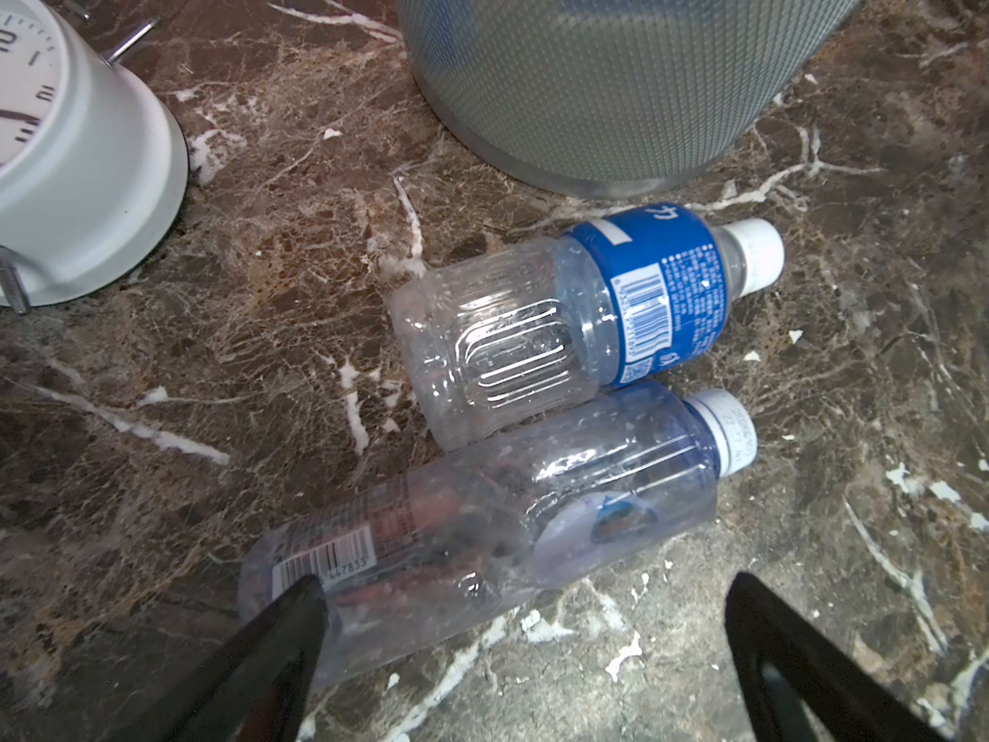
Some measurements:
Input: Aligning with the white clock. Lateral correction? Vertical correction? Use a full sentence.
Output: To face the white clock head-on, the hand should translate 16.3 cm left and 8.6 cm up.
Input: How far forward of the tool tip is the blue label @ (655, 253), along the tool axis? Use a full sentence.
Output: The axial distance from the jaws to the blue label @ (655, 253) is 8.5 cm.
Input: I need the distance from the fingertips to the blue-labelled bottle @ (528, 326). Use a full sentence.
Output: The distance from the fingertips to the blue-labelled bottle @ (528, 326) is 7.7 cm.
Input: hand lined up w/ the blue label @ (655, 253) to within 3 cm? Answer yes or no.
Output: no
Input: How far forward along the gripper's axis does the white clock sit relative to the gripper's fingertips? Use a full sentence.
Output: The fingertips would draw even with the white clock after a forward move of 10.6 cm.
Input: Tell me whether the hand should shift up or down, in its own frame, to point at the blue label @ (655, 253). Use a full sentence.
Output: In the gripper's frame, the vertical direction toward the blue label @ (655, 253) is up.
